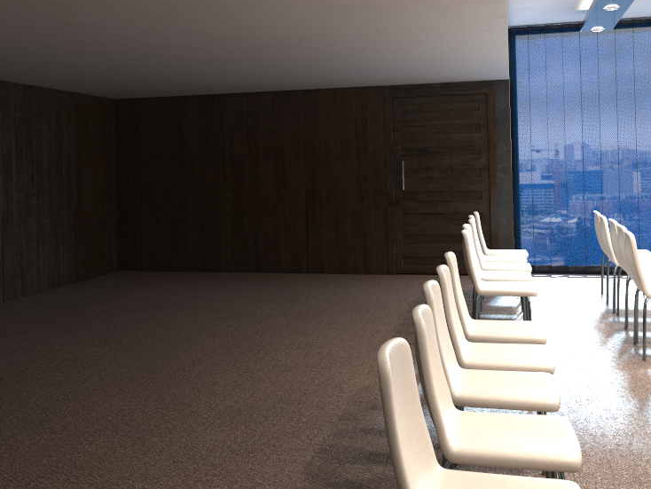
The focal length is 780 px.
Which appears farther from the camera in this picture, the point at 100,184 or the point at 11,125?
the point at 100,184

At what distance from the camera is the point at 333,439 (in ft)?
13.7

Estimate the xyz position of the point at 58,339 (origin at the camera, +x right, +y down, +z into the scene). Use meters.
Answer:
(-2.28, 0.80, 6.66)

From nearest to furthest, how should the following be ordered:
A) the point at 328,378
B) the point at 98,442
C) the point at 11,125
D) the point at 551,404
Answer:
the point at 551,404 < the point at 98,442 < the point at 328,378 < the point at 11,125

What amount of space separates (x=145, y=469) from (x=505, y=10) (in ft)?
12.1

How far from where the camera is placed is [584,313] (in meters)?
7.46

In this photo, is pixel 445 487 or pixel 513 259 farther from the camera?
pixel 513 259

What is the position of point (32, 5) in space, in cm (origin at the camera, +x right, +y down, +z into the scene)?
(-182, -148, 463)

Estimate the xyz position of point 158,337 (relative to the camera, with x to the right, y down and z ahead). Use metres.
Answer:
(-1.42, 0.78, 6.68)

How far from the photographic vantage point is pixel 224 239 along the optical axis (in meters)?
10.7

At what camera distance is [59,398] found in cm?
497

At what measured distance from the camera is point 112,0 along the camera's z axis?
4553 millimetres

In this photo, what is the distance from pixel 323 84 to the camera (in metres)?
9.71

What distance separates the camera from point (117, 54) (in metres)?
6.72

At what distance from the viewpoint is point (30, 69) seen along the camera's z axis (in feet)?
24.7

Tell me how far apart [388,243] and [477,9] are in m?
5.27

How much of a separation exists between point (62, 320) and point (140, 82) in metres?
2.99

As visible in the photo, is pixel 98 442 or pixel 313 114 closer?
pixel 98 442

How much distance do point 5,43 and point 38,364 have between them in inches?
99.3

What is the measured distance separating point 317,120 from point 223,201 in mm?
1731

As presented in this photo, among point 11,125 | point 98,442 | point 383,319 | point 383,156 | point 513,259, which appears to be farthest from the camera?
point 383,156

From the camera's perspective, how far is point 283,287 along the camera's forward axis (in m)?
9.36

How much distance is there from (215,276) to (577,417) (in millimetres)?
6540
